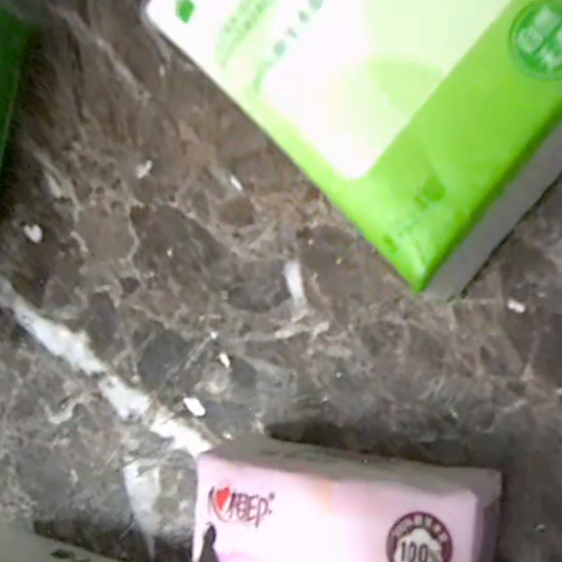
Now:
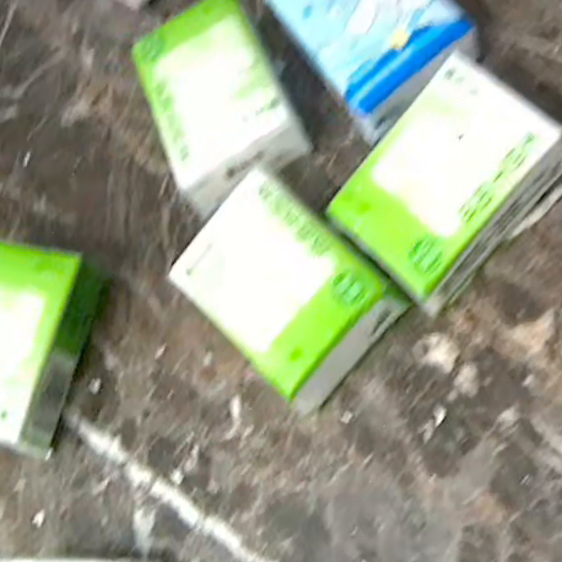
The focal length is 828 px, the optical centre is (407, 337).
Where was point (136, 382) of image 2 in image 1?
[107, 226]
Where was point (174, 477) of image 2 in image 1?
[191, 407]
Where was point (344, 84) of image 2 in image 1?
out of view
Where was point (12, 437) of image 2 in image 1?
out of view
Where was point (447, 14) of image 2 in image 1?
out of view
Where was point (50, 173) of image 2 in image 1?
out of view
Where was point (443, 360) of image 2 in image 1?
out of view
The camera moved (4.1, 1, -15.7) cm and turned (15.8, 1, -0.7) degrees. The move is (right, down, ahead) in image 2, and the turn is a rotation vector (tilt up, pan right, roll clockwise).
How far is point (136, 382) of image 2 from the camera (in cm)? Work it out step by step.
Match in image 1: (107, 226)
Lens distortion: small, but non-square pixels can throw off triangulation
Depth ≈ 33.9 cm
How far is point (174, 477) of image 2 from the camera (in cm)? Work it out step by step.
Match in image 1: (191, 407)
Lens distortion: small, but non-square pixels can throw off triangulation
Depth ≈ 32.4 cm
